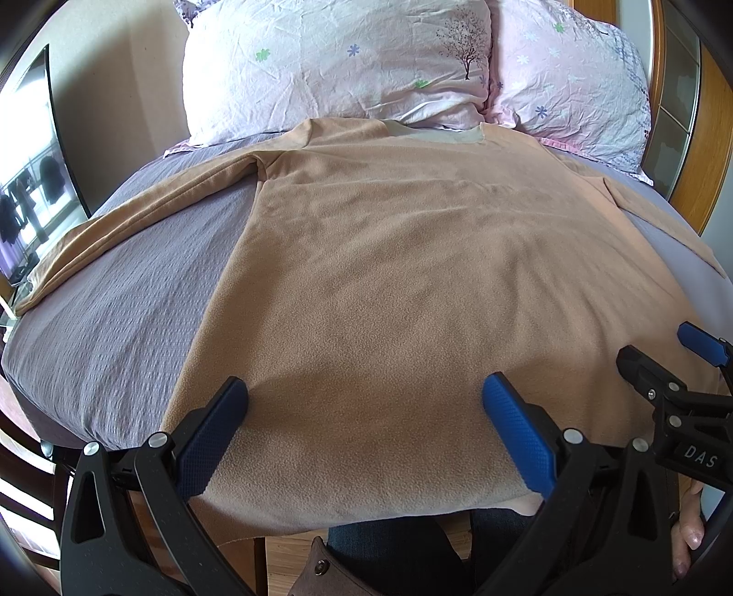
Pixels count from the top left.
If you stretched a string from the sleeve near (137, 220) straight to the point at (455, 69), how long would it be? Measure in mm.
around 428 mm
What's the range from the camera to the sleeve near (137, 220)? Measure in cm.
around 20.3 cm
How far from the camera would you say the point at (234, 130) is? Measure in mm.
around 299 mm
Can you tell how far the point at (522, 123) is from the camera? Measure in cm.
around 33.4 cm
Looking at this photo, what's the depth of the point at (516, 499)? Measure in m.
around 0.074 m
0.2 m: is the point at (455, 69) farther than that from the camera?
yes
